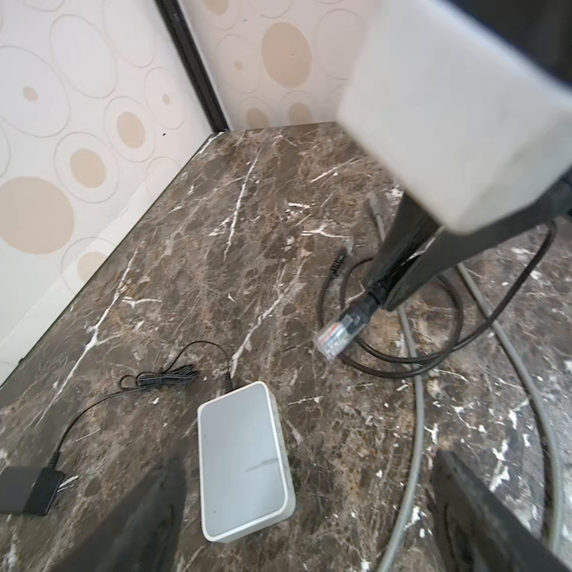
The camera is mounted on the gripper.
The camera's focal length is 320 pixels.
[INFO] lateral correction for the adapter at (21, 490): left
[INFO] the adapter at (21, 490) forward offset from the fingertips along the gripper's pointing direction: 5.0 inches
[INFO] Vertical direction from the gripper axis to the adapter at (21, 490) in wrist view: down
